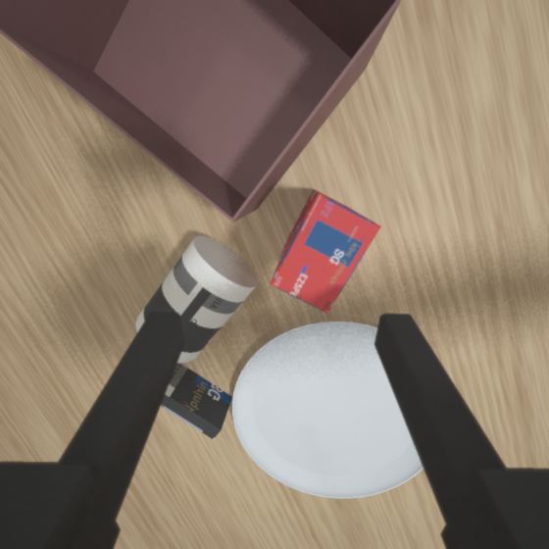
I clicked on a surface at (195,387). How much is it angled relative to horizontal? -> roughly 90 deg
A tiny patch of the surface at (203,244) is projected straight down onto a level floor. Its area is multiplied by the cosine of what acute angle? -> roughly 90 deg
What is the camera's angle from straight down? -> roughly 18 deg
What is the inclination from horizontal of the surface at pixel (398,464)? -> roughly 25 deg
